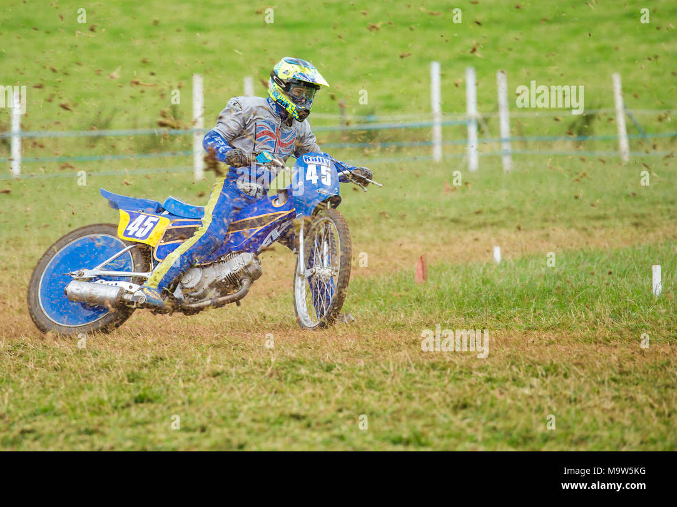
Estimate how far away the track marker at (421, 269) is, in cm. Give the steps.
Edge pixels: (421, 255), (421, 284)
True size across the line of sight ≈ 32.3 cm
Size in the image = 284 − 255 = 29 px
Focal length ≈ 740 px
Depth = focal length × true size / size in the image = 740 × 32.3 / 29 = 824.2 cm
